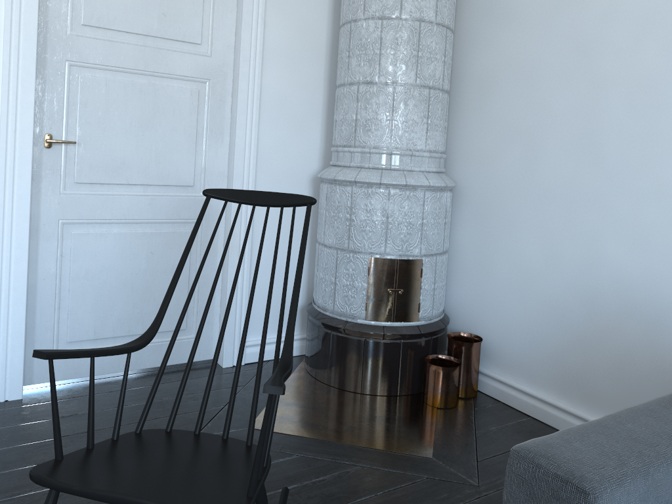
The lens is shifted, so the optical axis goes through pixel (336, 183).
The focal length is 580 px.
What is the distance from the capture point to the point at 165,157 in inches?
113

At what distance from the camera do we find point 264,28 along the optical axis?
120 inches

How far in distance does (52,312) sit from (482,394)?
82.3 inches

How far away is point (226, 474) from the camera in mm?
1375

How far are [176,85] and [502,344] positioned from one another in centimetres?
205

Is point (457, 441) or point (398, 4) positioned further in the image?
point (398, 4)

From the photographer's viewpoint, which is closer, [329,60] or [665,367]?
[665,367]

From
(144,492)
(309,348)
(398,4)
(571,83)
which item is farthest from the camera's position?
(309,348)

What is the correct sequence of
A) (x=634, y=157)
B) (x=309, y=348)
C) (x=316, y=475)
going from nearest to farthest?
(x=316, y=475) < (x=634, y=157) < (x=309, y=348)

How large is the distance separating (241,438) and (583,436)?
1.37 meters

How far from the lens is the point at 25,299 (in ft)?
8.17

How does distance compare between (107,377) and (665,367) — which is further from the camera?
(107,377)

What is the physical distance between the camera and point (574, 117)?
8.34ft

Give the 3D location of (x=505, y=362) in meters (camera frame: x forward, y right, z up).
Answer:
(2.82, 0.83, -0.87)

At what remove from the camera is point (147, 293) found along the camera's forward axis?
286 cm

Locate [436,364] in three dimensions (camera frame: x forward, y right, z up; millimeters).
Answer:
(2831, 493, -889)

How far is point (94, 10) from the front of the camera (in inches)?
104

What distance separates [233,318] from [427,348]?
101cm

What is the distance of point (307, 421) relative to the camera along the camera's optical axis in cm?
246

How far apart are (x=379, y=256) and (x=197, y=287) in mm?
970

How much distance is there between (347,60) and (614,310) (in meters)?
1.67

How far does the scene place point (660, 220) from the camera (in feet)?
7.27

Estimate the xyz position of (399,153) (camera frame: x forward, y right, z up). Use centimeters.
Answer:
(280, 31, 14)
